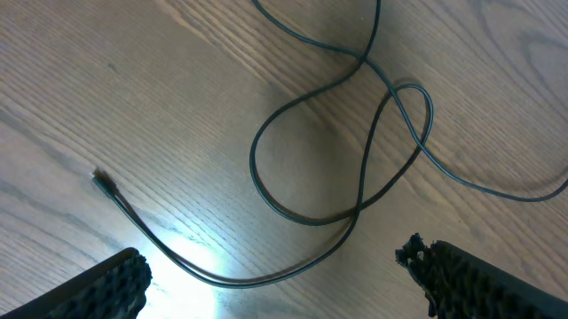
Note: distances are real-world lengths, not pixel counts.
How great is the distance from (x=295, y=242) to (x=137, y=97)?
23.4 centimetres

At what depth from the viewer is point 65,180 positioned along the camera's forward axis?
29.6 cm

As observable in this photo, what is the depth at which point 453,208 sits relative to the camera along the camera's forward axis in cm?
34.7

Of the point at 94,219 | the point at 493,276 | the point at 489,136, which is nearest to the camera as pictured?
the point at 493,276

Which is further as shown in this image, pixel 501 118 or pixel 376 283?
pixel 501 118

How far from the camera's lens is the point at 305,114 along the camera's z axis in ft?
1.080

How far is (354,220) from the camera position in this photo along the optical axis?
1.070 feet

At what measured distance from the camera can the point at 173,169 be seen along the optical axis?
309 millimetres

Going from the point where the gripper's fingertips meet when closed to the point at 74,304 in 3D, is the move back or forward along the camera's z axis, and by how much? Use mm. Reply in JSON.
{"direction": "back", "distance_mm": 33}

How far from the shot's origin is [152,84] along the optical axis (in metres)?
0.310

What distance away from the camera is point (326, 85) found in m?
0.333

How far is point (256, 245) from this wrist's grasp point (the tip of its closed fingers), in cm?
23.2

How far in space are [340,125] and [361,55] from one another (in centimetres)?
8.8

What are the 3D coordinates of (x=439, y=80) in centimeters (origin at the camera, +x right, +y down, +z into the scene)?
(18.9, -9.8, 35.2)

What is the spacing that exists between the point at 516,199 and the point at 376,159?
0.189 m

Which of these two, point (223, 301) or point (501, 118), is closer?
point (223, 301)

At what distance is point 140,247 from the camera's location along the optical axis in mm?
302

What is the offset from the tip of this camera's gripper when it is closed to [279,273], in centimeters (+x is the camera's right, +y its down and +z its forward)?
(-0.7, 9.2, 22.3)

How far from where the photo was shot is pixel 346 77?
1.101 ft

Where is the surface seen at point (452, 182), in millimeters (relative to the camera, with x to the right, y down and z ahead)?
(202, 27, 348)

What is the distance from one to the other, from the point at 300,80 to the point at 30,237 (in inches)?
12.85

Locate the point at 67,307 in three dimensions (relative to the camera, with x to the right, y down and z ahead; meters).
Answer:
(-0.047, 0.031, 0.061)

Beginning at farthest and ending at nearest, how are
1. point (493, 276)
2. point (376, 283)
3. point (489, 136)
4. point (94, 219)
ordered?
1. point (489, 136)
2. point (376, 283)
3. point (94, 219)
4. point (493, 276)

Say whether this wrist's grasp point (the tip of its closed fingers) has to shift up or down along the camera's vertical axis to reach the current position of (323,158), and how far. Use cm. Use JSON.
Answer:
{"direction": "up", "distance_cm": 3.6}

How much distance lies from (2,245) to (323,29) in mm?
408

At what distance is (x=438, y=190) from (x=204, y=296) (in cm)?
29.5

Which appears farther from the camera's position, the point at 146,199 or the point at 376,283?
the point at 376,283
